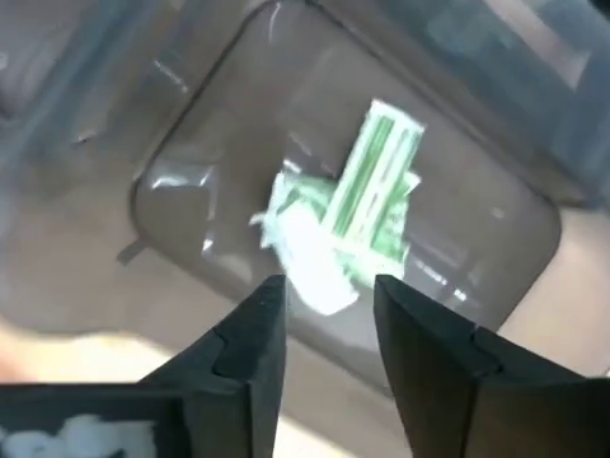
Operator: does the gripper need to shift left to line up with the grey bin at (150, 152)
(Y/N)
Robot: Y
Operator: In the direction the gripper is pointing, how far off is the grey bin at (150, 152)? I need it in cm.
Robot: It's 7.2 cm.
